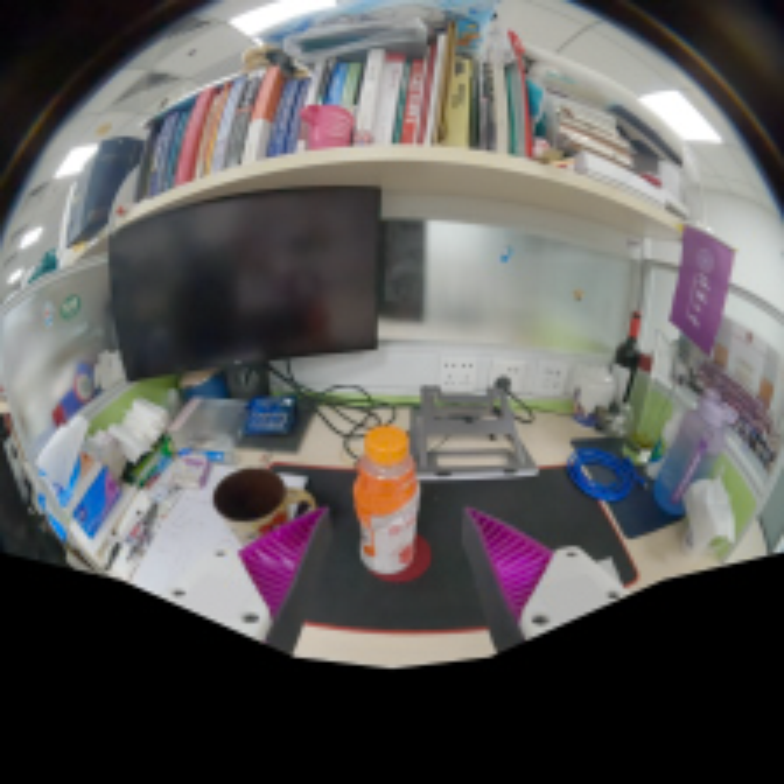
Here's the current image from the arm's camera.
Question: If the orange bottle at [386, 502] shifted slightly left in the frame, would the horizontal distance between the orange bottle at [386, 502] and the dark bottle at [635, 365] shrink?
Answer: No

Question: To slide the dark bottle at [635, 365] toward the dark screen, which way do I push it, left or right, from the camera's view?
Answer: Left

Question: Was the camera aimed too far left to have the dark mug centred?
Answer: No

